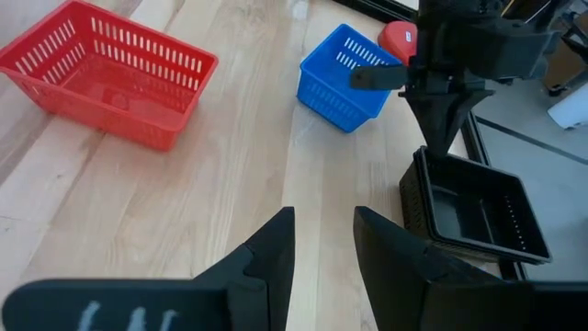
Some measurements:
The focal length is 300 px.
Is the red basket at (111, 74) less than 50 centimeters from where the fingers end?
Yes

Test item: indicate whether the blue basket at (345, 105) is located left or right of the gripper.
Right

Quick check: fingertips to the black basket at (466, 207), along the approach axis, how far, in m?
0.26 meters

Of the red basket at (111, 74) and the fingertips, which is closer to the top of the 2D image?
The red basket at (111, 74)

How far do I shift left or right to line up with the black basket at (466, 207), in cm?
Right: 22 centimeters

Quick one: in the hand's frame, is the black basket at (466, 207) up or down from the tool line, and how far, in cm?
Down: 13 centimeters

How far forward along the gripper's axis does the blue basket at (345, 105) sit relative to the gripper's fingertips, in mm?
274 millimeters

